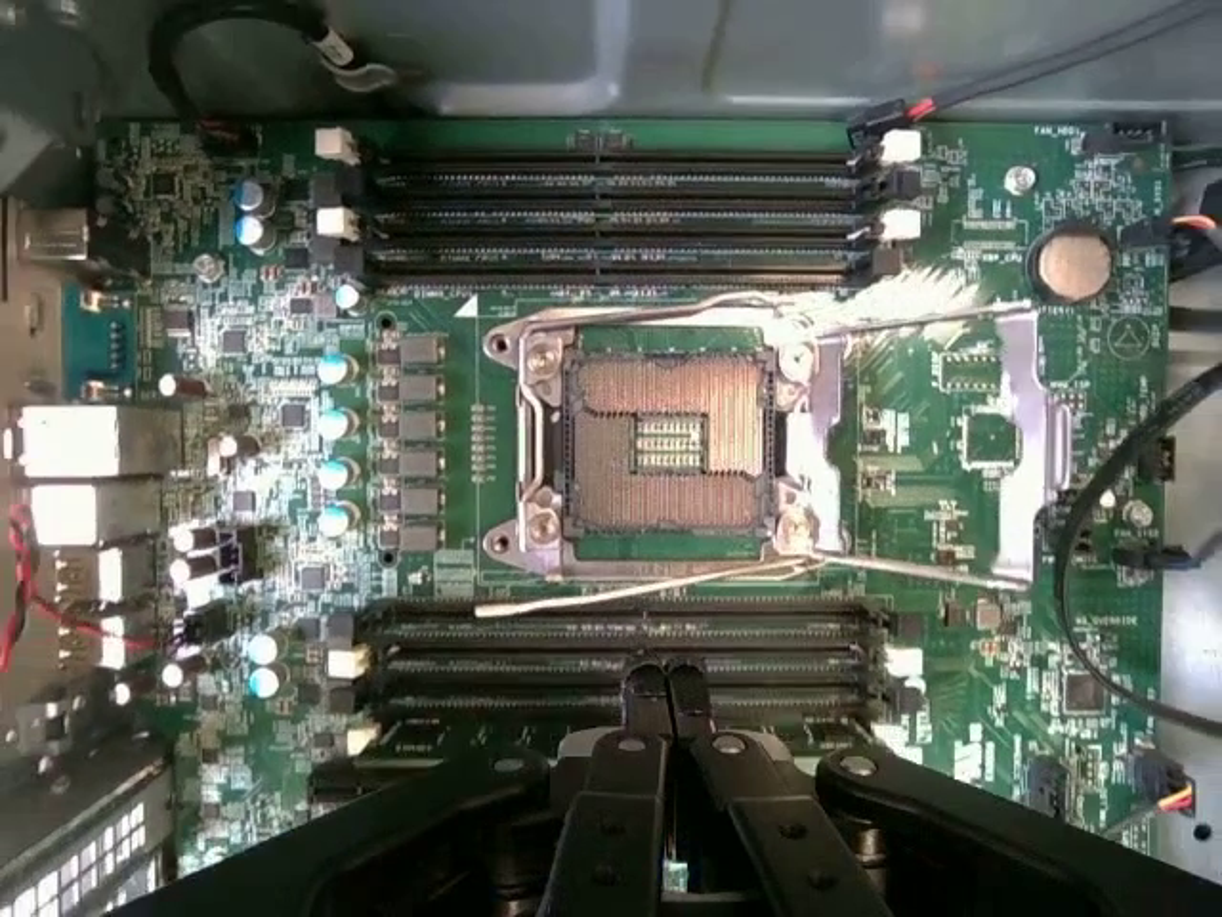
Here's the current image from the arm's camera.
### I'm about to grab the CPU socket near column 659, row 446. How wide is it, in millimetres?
Probably around 84 mm.

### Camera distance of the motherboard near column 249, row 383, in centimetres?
The motherboard near column 249, row 383 sits about 21.2 cm away.

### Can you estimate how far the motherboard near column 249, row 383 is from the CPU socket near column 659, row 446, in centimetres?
Roughly 11.7 cm in a straight line.

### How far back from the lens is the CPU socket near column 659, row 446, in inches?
The CPU socket near column 659, row 446 sits about 8.3 in away.

